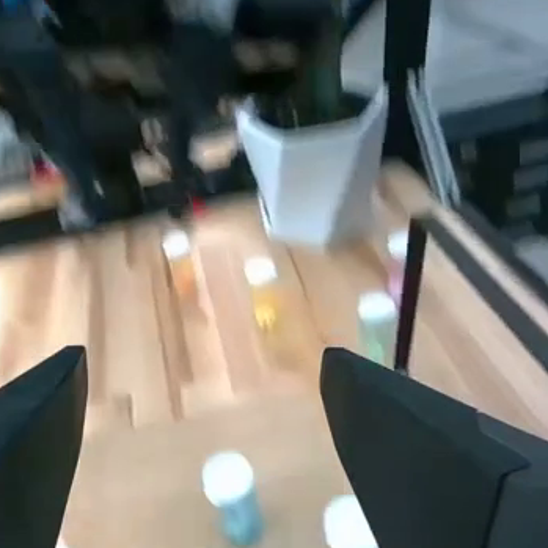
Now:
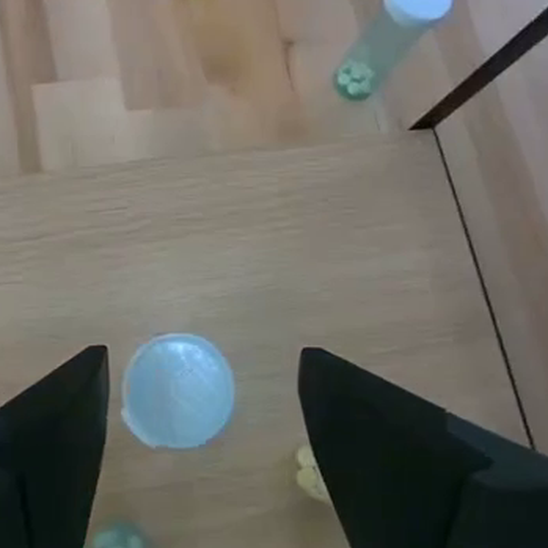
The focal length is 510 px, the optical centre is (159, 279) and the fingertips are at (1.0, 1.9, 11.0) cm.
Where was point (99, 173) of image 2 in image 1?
[215, 415]
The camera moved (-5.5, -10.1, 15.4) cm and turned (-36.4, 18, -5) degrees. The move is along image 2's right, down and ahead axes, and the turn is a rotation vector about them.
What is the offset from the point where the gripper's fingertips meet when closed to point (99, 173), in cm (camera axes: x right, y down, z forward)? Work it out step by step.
In image 1: (215, 415)
Lens distortion: small
Corrected for the turn = (215, 415) rotated by (36.4, -18, 5) degrees = (49, 72)
Disparity in y = 72 - 173 = -101 px
Pixels from centre = 72 - 279 = -207 px
Depth = (focal length · move down - pixels from centre · move ahead) / disparity = (510 · (-10.1) - (-207) · 15.4) / (-101) = (-5151 - (-3187.8)) / (-101) = -1963.2 / (-101) = 19.4 cm
Right of the camera = (x - centre x) · depth / focal length = (99 - 159) · 19.4 / 510 = -2.3 cm
Down from the camera = (y - centre y) · depth / focal length = (173 - 279) · 19.4 / 510 = -4.0 cm
From the fingertips = (right, down, depth) - fingertips = (-2.3, -4.0, 19.4) - (1.0, 1.9, 11.0) = (-3.3, -5.9, 8.4) cm
Would closing now pinch that exact spot? no
